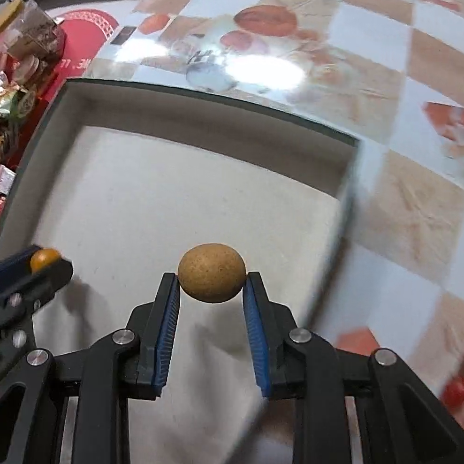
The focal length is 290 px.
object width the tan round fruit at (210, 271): 2.7 centimeters
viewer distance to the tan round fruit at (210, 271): 10.8 centimeters
